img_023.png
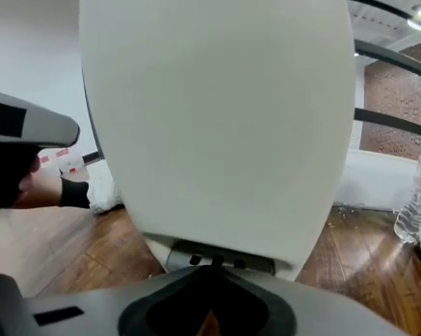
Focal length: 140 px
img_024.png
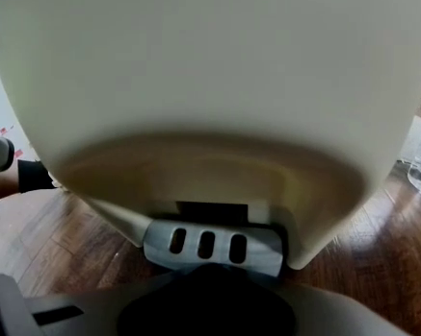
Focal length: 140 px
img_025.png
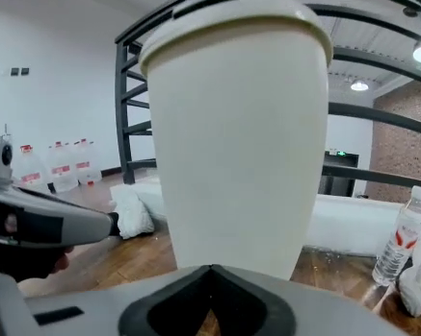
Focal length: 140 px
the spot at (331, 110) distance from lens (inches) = 13.2
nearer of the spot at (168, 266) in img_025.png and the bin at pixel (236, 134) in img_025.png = bin at pixel (236, 134) in img_025.png
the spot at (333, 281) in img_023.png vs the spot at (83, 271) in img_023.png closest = spot at (333, 281) in img_023.png
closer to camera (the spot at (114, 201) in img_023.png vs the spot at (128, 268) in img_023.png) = spot at (128, 268) in img_023.png
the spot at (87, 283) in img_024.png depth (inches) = 3.4
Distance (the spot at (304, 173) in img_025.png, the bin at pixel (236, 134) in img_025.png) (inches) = 2.6
